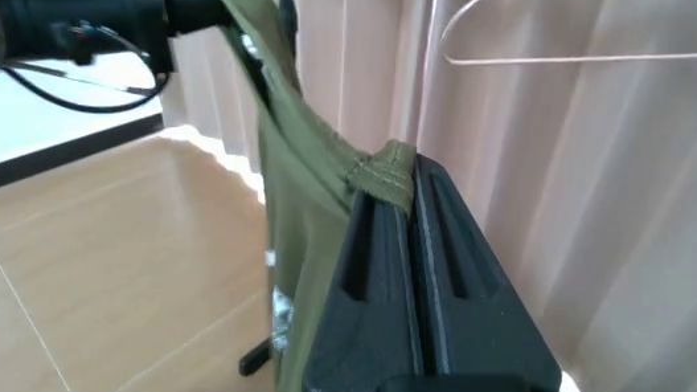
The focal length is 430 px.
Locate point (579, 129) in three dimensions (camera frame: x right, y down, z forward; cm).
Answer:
(39.5, -11.3, 70.6)

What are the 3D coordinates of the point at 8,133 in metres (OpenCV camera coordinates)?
(-1.263, -0.235, 1.660)

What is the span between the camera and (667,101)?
606 mm

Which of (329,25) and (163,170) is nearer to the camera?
(329,25)

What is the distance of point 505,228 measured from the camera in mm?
906

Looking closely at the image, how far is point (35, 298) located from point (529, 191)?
52.88 inches

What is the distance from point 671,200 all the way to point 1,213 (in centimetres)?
193.2

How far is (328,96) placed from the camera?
106.4 centimetres

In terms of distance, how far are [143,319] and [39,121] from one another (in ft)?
3.421

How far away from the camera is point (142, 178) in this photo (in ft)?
5.315

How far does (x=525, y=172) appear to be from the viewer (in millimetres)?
812

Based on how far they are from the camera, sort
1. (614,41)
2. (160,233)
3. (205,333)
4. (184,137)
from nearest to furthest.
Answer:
1. (614,41)
2. (205,333)
3. (160,233)
4. (184,137)

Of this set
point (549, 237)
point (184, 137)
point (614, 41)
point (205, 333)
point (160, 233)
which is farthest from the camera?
point (184, 137)

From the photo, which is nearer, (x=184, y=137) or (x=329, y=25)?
(x=329, y=25)

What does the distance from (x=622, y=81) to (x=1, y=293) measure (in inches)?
63.74

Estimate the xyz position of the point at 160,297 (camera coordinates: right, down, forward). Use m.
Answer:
(-0.509, 0.277, 1.210)

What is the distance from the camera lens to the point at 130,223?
1.438 meters

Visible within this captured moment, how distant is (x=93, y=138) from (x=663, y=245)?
1951 millimetres

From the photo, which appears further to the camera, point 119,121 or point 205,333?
point 119,121

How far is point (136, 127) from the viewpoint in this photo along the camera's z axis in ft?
6.049

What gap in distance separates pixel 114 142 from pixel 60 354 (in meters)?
0.965

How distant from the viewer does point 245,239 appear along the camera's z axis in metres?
1.360

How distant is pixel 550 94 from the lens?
710 mm
